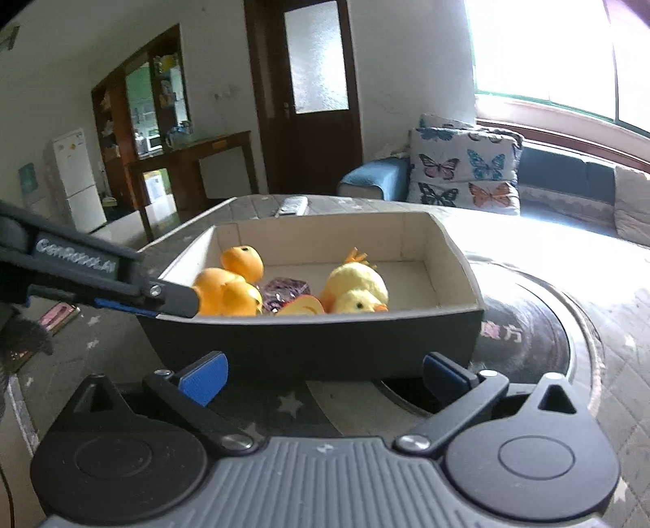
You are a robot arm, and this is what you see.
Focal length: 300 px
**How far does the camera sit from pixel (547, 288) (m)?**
about 0.306 m

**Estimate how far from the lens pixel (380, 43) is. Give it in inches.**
about 58.1 in

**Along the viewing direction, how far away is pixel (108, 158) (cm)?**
about 320.6 cm

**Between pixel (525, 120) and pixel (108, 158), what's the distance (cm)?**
about 490.0 cm

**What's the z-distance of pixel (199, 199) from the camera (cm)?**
about 272.2 cm

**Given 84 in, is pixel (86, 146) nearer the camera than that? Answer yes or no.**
no

